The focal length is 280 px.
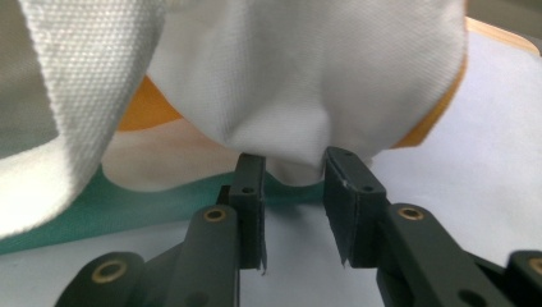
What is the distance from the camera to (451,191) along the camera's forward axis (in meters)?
0.144

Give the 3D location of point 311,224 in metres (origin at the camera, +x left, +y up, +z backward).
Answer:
(-0.019, -0.033, -0.128)

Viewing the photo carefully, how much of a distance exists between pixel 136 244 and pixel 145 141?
5.4cm

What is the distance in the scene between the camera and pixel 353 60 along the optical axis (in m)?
0.087

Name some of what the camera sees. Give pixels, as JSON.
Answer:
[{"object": "white tote bag", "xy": [301, 83]}]

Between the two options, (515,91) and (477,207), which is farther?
(515,91)

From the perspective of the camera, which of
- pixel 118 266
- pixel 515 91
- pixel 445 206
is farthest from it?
pixel 515 91

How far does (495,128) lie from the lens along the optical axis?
17.1 centimetres

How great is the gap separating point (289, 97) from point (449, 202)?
102 mm

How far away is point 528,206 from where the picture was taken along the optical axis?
5.61 inches

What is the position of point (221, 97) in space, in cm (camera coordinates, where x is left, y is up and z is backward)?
(1.8, 2.1, -10.5)

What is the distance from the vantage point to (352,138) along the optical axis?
10.0 centimetres

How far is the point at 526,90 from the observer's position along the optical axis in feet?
0.640

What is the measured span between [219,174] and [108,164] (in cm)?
5.7

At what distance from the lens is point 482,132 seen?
0.168 m

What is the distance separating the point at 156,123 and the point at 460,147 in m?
0.172

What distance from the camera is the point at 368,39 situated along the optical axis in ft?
0.273

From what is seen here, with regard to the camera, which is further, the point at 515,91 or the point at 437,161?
the point at 515,91
